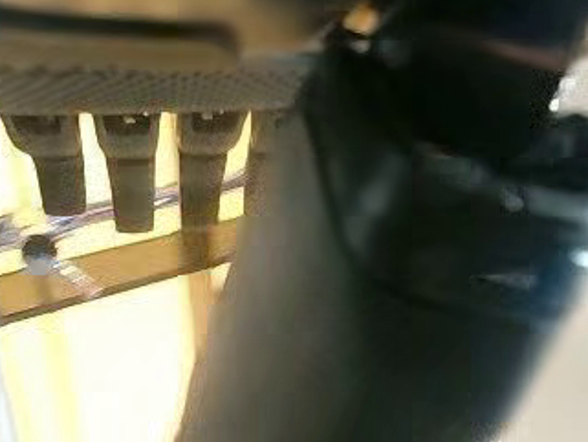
Next, the distance between the spot at <383, 417> and the spot at <174, 10>. [cm] Reply in plain English. roughly 4.7 centimeters
Say which is more distant from the camera: the spot at <202, 375> or the spot at <435, 175>. Reply in plain English. Looks like the spot at <202, 375>.
How far is the spot at <383, 417> from where the picture was taken? [cm] Reply in plain English. It's 6.0 centimeters away.
depth of the spot at <297, 221>
[cm] Reply in plain English. Looks like 5.7 centimeters.
please estimate depth for the spot at <174, 10>
[cm] Reply in plain English. 5.4 centimeters from the camera.
Find the depth of the spot at <473, 431>. [cm] Reply in plain English. About 6.1 centimeters.
i need the depth for the spot at <365, 288>
[cm] Reply in plain English. That's 5.5 centimeters.
Taking depth into account, what's the distance between the spot at <435, 175> and the spot at <297, 221>? [cm] Reply in plain English. approx 1.4 centimeters
